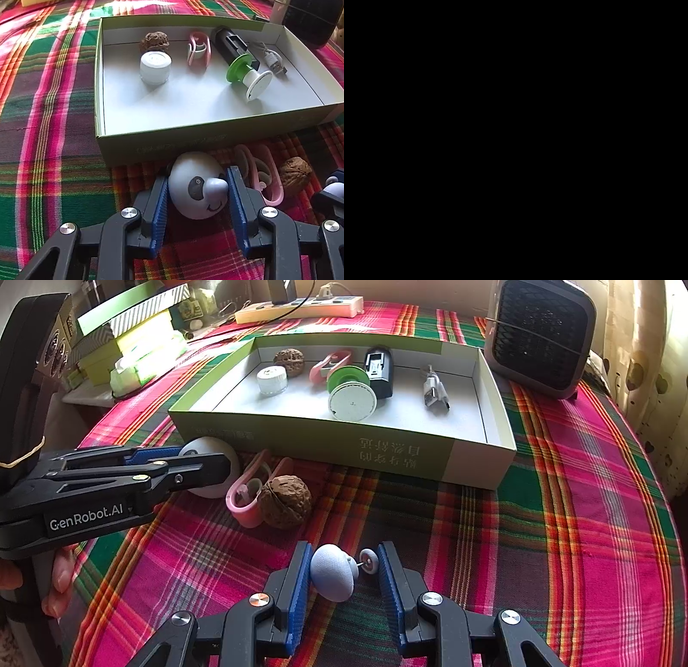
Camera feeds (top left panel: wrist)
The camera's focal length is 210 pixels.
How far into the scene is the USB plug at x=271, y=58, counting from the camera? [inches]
about 8.4 inches
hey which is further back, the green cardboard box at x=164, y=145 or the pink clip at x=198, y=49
the pink clip
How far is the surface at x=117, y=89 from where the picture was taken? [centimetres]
about 17.2 centimetres
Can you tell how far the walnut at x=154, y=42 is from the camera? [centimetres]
about 17.8 centimetres
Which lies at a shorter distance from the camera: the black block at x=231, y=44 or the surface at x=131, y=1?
the black block at x=231, y=44
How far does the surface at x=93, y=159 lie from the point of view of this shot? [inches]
about 5.4 inches
